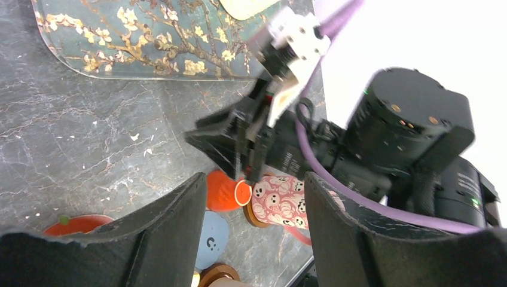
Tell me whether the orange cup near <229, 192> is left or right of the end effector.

left

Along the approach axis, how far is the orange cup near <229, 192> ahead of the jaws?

roughly 10.0 cm

